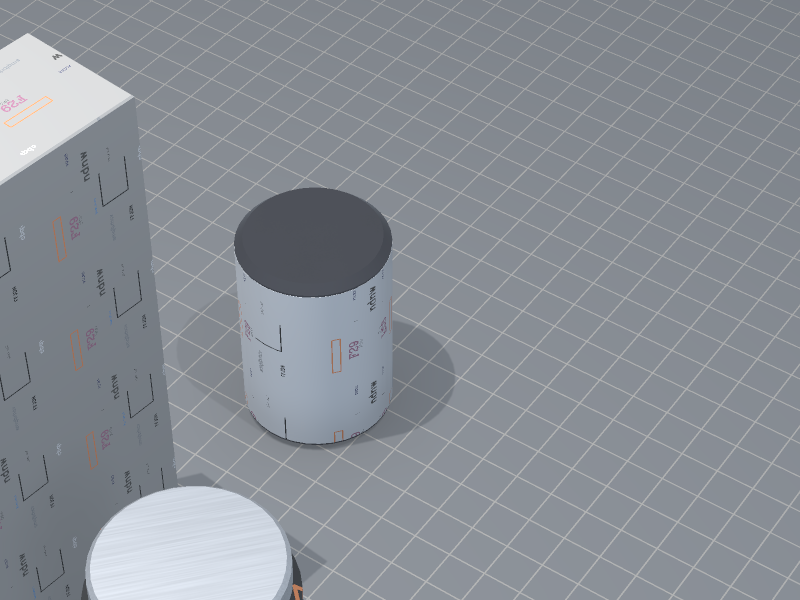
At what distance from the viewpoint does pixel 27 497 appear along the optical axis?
860 mm

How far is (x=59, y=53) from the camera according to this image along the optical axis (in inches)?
31.79

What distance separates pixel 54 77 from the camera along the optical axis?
79.7 cm

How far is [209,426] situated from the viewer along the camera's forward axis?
1.05 meters

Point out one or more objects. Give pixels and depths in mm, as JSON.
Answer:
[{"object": "can", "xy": [315, 314], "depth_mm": 969}]

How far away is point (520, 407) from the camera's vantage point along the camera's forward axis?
105.5 centimetres

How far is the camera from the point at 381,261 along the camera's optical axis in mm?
975

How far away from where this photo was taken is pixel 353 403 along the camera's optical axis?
1018 mm

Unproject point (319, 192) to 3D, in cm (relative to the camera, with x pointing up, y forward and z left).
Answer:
(5.1, 100.5, 3.8)

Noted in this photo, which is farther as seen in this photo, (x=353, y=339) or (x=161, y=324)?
(x=161, y=324)

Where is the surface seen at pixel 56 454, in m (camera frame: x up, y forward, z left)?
(-0.063, 0.862, 0.140)

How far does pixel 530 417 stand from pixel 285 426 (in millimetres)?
123

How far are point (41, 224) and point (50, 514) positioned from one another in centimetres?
15.2

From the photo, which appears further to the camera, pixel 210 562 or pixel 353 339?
pixel 353 339

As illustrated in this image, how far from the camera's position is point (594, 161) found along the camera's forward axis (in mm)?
1189

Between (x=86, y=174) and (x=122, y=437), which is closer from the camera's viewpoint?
(x=86, y=174)

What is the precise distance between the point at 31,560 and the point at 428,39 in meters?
0.50

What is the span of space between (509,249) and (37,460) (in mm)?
363
